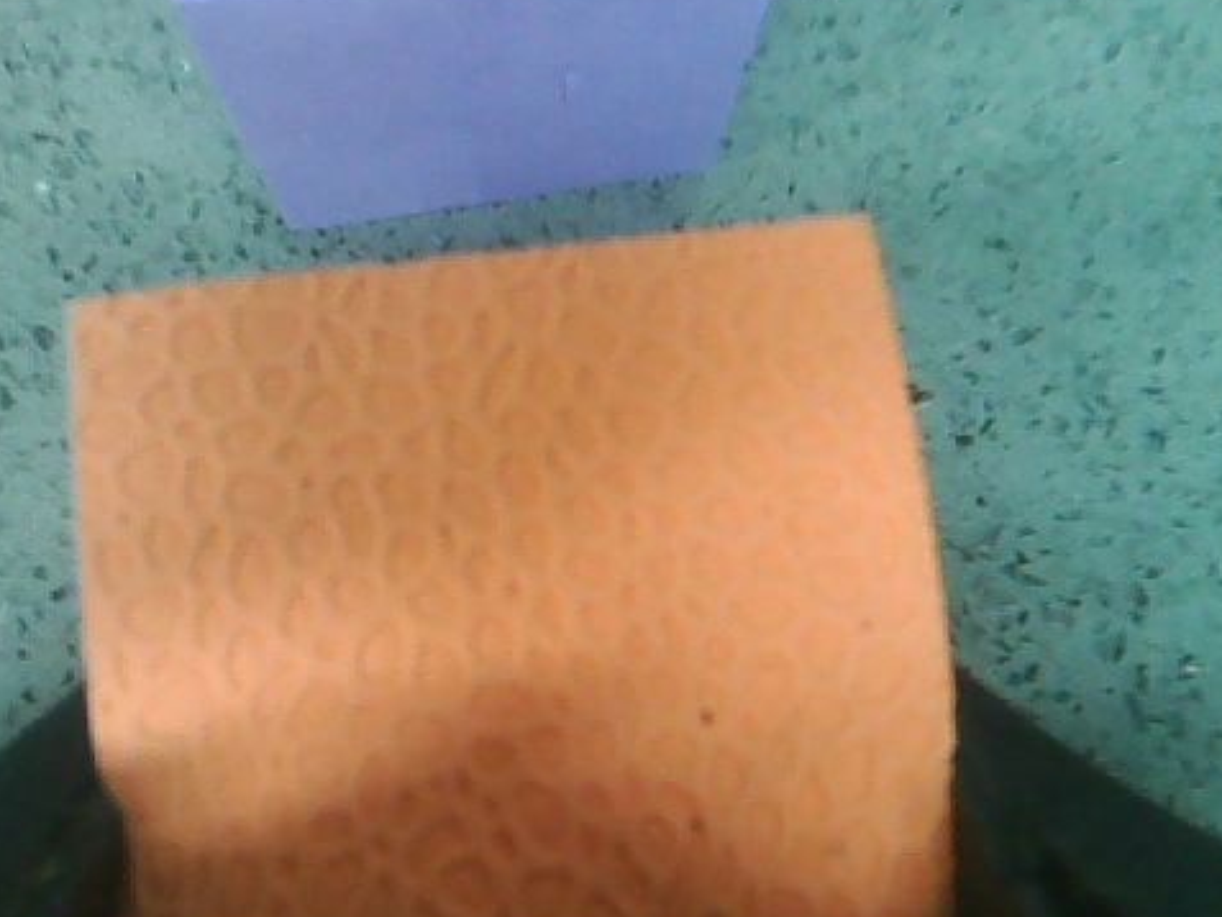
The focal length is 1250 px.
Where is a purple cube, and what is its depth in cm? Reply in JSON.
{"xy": [436, 24], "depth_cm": 12.4}
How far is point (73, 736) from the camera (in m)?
0.089
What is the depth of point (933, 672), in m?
0.086
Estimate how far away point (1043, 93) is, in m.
0.175
